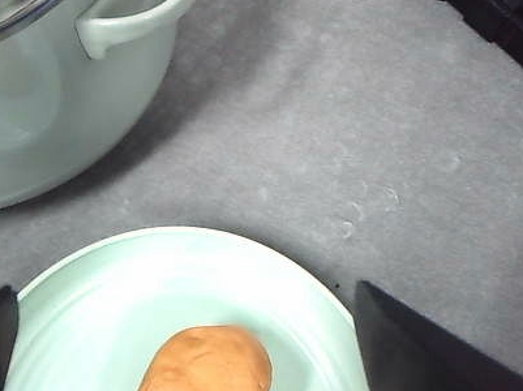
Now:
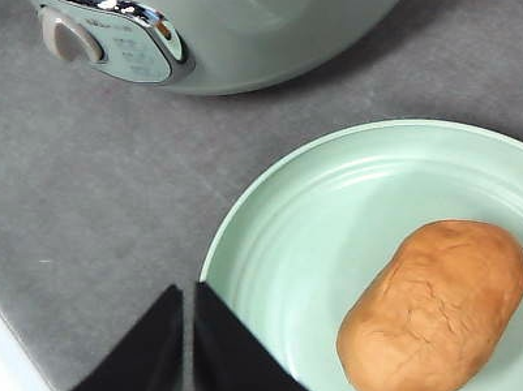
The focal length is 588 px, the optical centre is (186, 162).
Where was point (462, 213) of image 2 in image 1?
[214, 315]
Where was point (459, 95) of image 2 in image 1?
[204, 200]
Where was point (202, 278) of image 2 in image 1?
out of view
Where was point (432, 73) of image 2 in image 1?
[179, 180]
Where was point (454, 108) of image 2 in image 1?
[201, 212]
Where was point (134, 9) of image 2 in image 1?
out of view
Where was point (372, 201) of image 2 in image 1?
[131, 313]
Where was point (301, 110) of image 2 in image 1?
[59, 223]
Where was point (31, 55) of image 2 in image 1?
out of view
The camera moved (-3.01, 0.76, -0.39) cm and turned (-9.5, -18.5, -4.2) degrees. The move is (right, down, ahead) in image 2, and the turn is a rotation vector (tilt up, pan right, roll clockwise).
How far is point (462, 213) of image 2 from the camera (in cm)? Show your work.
In image 1: (214, 315)
Lens distortion: small
Corrected for the turn = (214, 315) rotated by (9.5, 18.5, 4.2) degrees = (402, 229)
Parallax in x = 402 - 462 = -60 px
Pixels from centre = 402 - 186 = 216 px
Depth = (focal length · move right - pixels from centre · move ahead) / parallax = (588 · (-3.01) - 216 · (-0.39)) / (-60) = (-1769.88 - (-84.24)) / (-60) = -1685.64 / (-60) = 28.1 cm
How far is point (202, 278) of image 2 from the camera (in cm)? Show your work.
In image 1: out of view, so can't triangulate
Estimated depth ≈ 30.1 cm
